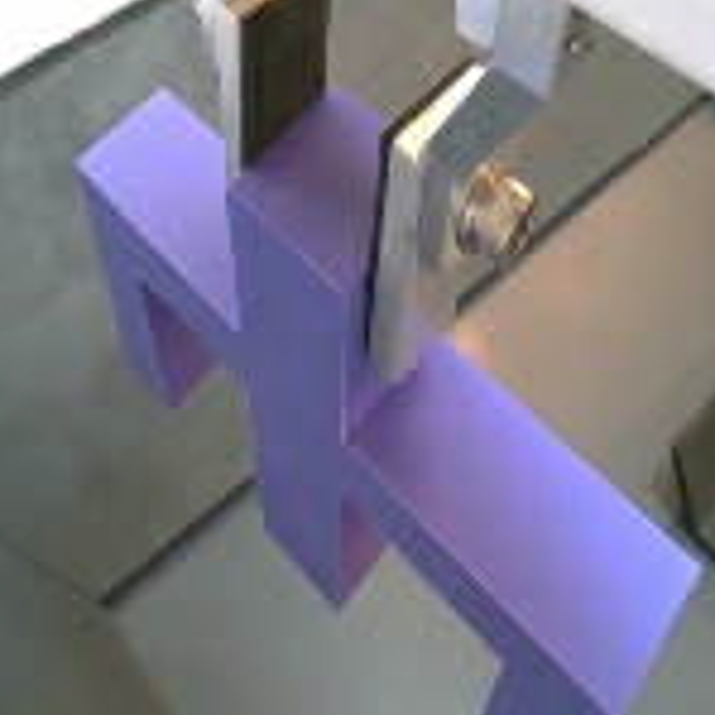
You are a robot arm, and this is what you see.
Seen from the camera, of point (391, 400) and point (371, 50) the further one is point (371, 50).
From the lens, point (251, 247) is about 158 mm away.
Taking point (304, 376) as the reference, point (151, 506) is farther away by 234 mm.
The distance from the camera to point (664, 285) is 530 mm.
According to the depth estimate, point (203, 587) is 404 mm from the camera.
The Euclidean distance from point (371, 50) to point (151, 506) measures 249 mm.
